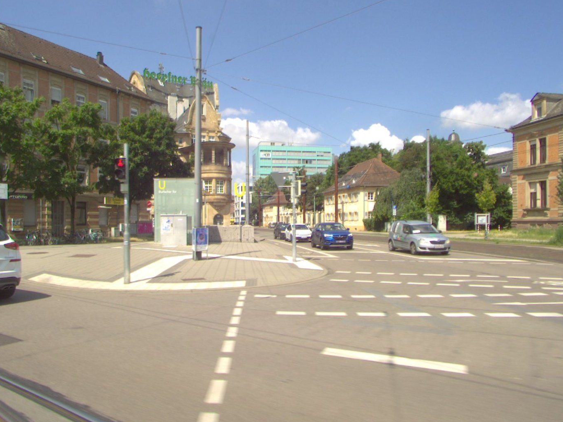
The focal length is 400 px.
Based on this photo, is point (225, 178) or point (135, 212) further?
point (225, 178)

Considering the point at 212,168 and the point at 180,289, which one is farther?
the point at 212,168

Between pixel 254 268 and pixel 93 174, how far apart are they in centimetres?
3346

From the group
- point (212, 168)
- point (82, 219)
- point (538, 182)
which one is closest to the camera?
point (82, 219)

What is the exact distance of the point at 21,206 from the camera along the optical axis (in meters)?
34.4

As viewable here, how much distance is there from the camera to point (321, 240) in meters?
24.5

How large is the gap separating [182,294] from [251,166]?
128 ft

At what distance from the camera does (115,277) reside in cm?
1113

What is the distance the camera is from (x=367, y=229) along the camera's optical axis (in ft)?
225

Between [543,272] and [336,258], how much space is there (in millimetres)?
7949

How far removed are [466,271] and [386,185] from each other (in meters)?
58.8

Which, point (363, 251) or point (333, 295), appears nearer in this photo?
point (333, 295)

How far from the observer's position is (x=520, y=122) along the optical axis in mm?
45173

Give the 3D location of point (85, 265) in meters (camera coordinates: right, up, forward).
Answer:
(-6.85, -1.82, 13.55)

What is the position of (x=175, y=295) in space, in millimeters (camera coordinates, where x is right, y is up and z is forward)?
(-2388, -1814, 8814)

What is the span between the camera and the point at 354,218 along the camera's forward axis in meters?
72.0

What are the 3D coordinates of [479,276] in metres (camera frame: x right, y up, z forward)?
(5.48, -1.78, 11.73)

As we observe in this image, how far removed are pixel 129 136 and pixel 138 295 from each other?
29.1 metres

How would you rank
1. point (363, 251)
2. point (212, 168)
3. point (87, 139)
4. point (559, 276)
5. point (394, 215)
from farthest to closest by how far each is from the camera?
point (394, 215) > point (212, 168) > point (87, 139) > point (363, 251) > point (559, 276)

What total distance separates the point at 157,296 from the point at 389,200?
180ft

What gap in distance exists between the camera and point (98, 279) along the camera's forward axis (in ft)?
35.3

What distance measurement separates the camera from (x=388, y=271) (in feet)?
44.2

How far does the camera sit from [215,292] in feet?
30.7
